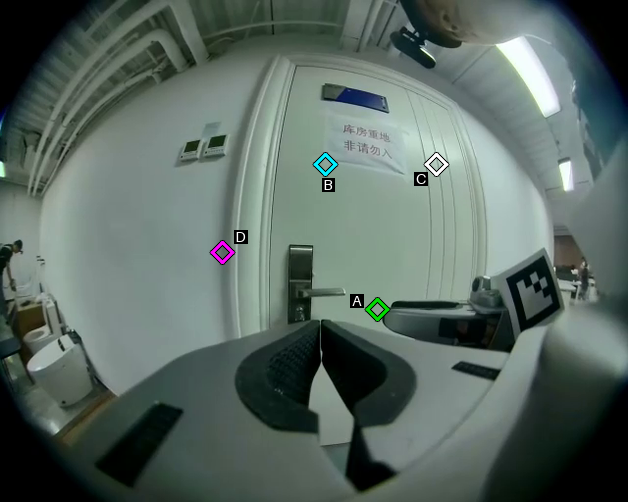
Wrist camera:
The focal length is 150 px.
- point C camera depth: 0.474 m.
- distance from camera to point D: 0.398 m.
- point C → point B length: 0.498 m.
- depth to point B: 0.433 m.
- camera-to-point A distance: 0.442 m.
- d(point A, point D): 0.515 m.
